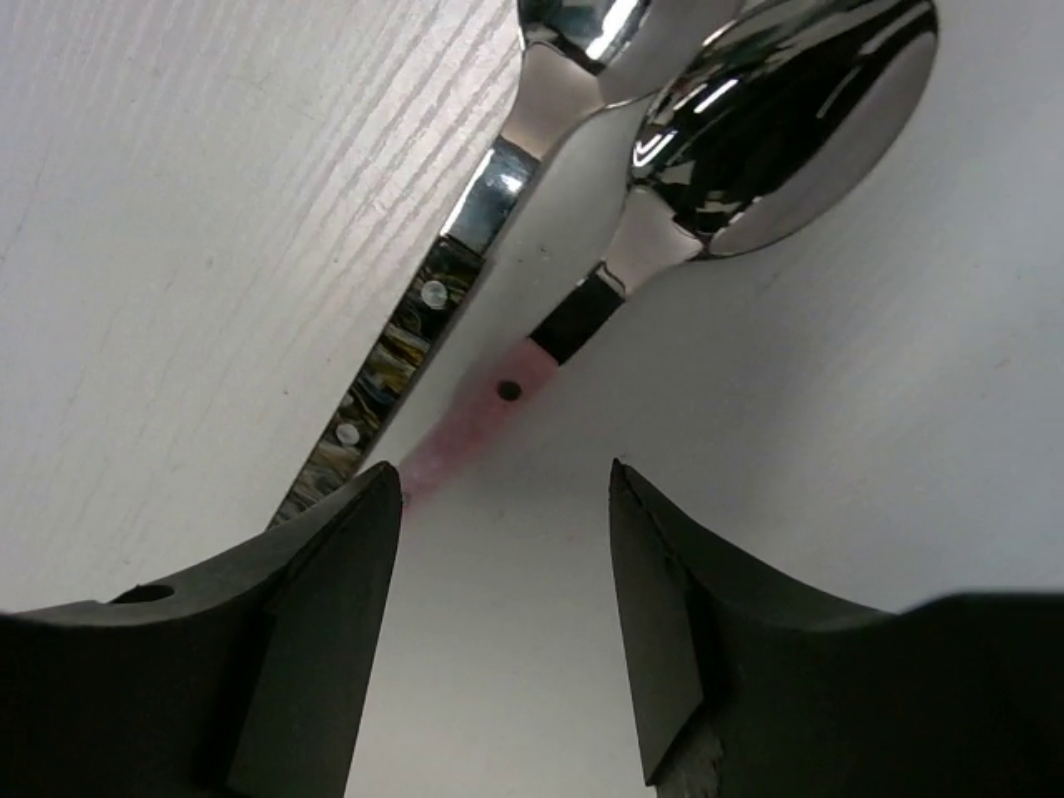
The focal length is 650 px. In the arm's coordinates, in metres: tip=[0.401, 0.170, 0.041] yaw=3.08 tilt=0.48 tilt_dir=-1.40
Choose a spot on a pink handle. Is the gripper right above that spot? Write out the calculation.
Pink handle: pixel (482, 416)
Going straight down, the gripper lands at: (520, 430)
Gap right in the picture ≈ -0.009 m
Gap up in the picture ≈ 0.005 m
Picture right, in the arm's axes = (cos(yaw), sin(yaw)) = (cos(3.08), sin(3.08)) = (-0.998, 0.062)
Picture up, in the arm's axes = (-sin(yaw), cos(yaw)) = (-0.062, -0.998)
Move = gap right × picture right + gap up × picture up = -0.009 × (-0.998, 0.062) + 0.005 × (-0.062, -0.998) = (0.009, -0.006) m
Goal = tip + move = (0.401, 0.170) + (0.009, -0.006) = (0.410, 0.164) m
Length of the move = √(0.009² + (-0.006)²) = 0.011 m
Lined up (within 0.02 m)? 0.011 < 0.02, so yes
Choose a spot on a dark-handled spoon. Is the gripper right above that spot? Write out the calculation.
Dark-handled spoon: pixel (416, 316)
Going straight down, the gripper lands at: (520, 430)
Gap right in the picture ≈ -0.023 m
Gap up in the picture ≈ 0.034 m
Picture right, in the arm's axes = (cos(yaw), sin(yaw)) = (cos(3.08), sin(3.08)) = (-0.998, 0.062)
Picture up, in the arm's axes = (-sin(yaw), cos(yaw)) = (-0.062, -0.998)
Move = gap right × picture right + gap up × picture up = -0.023 × (-0.998, 0.062) + 0.034 × (-0.062, -0.998) = (0.021, -0.035) m
Goal = tip + move = (0.401, 0.170) + (0.021, -0.035) = (0.422, 0.135) m
Length of the move = √(0.021² + (-0.035)²) = 0.041 m
Lined up (within 0.02 m)? 0.041 ≥ 0.02, so no
